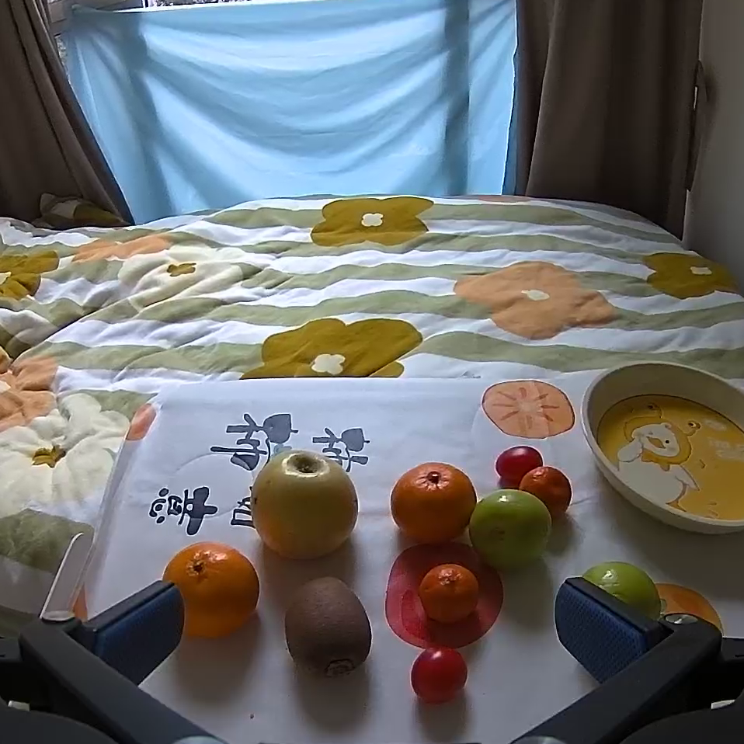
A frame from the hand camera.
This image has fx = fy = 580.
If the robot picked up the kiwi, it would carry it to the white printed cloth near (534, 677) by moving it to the right in the frame.
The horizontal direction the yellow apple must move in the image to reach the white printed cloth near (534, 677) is right.
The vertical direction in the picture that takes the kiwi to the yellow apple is up.
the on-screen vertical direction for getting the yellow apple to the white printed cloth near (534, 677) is down
